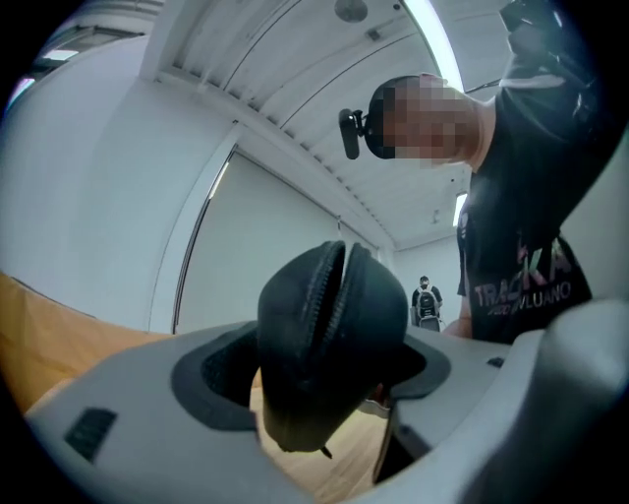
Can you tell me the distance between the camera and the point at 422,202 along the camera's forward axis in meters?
2.42

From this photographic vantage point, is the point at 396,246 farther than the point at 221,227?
Yes

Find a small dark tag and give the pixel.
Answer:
(324, 452)

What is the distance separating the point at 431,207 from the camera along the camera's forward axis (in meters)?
2.53

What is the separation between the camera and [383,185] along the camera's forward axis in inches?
84.74

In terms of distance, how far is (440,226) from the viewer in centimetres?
318.3

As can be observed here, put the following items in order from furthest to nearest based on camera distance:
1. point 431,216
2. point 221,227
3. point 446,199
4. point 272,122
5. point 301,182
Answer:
point 431,216
point 446,199
point 301,182
point 272,122
point 221,227

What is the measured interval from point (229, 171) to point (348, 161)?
4.804 feet

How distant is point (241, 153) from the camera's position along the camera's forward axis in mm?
1243

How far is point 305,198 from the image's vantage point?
6.076 ft

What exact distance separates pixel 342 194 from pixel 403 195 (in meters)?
1.20

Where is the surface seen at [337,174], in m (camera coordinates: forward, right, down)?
(1.998, 0.324, -1.074)

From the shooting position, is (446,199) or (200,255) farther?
(446,199)

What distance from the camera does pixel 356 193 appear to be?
234.7 centimetres

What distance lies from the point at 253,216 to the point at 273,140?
84.1 centimetres

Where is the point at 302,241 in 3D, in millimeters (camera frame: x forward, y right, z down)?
(1568, -138, -79)

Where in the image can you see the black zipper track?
[333, 285]

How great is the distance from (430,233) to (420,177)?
2247 mm

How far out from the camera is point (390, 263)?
3478 millimetres
